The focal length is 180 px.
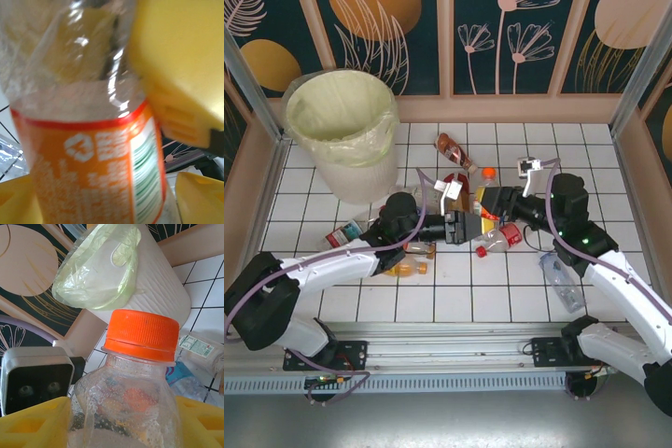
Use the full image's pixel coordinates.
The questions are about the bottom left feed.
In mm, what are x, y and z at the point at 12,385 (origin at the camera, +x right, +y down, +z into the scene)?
(-63, 31, 116)

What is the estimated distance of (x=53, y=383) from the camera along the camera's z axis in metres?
0.132

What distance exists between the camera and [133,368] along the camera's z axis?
2.77 inches

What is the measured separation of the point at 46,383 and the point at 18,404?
0.076 feet

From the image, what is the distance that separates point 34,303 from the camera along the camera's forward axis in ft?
2.363

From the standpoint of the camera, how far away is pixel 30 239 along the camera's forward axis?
27.38 inches

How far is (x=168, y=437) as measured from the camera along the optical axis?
6.1 cm

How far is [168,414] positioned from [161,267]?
40.4 centimetres

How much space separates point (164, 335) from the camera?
6.9 centimetres

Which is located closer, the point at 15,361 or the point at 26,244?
the point at 15,361

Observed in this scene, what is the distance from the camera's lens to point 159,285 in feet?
1.365

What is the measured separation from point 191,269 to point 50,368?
0.614 metres

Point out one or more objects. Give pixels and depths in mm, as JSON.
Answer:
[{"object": "white bin", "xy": [154, 280], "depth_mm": 403}, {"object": "orange cap", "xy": [143, 333], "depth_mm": 68}]

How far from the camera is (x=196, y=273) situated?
57.4 centimetres

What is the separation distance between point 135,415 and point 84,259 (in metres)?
0.329

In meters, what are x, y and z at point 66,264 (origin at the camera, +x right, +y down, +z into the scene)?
(-0.131, -0.208, 0.536)

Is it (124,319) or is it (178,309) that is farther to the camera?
(178,309)

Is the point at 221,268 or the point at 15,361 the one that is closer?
the point at 15,361
